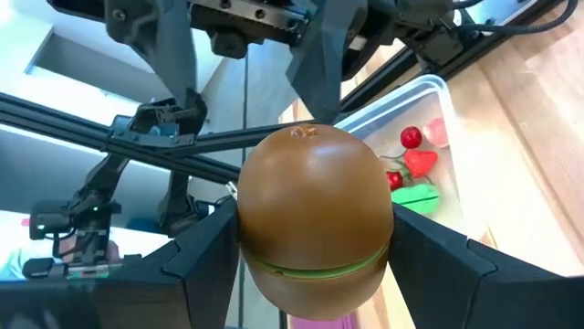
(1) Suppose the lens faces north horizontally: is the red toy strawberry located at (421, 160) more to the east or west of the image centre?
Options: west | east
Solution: east
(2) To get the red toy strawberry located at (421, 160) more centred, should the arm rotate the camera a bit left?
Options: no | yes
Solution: no
